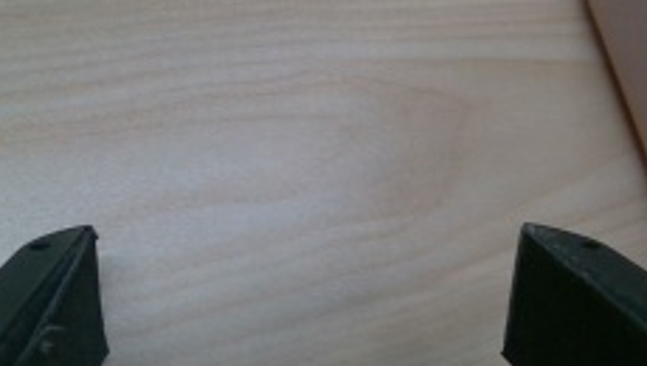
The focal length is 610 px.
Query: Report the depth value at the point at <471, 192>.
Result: Roughly 5.6 in from the viewpoint.
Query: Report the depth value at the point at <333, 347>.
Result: Roughly 4.7 in from the viewpoint.
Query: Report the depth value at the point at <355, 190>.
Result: Roughly 5.2 in from the viewpoint.
